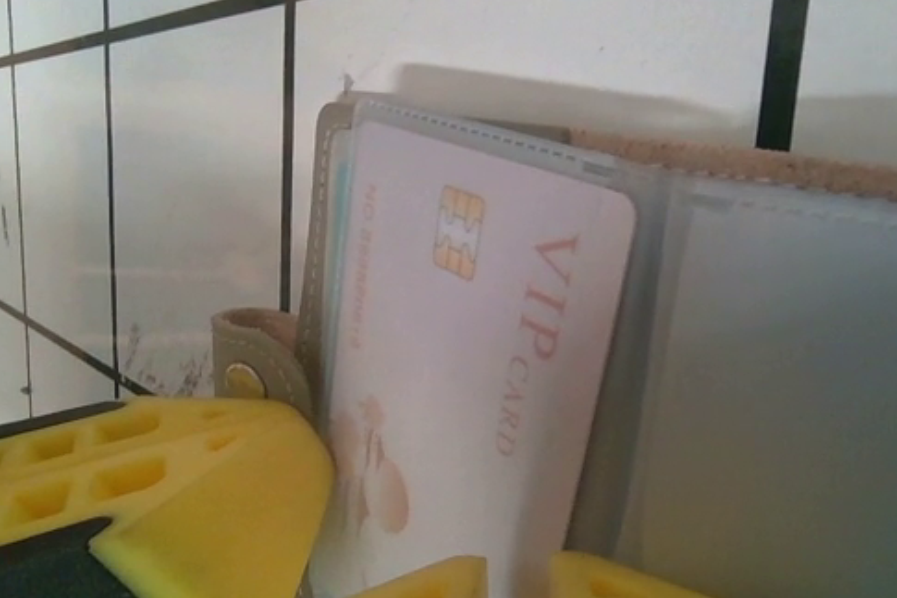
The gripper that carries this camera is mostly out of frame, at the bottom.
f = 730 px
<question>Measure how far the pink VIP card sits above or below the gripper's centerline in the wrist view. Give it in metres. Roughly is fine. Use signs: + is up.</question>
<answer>+0.04</answer>
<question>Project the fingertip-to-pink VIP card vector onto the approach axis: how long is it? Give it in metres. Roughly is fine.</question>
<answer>0.02</answer>
